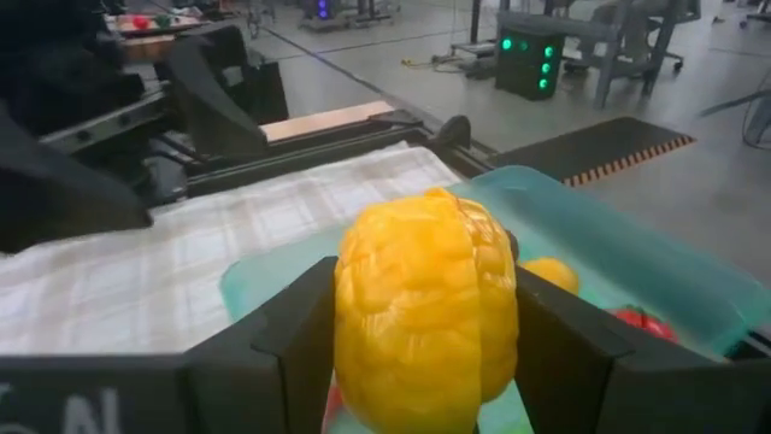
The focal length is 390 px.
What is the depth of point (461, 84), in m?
3.58
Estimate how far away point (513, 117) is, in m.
2.88
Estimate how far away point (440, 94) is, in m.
3.40
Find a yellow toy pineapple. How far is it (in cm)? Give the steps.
Pixel: (427, 323)
Endpoints: (336, 311), (516, 311)
Size in the image = 516 - 336 = 180 px
True size: about 3.9 cm
Depth = focal length * true size / size in the image = 390 * 3.9 / 180 = 8.4 cm
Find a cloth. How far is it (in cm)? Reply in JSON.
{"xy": [109, 293], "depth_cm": 32.5}
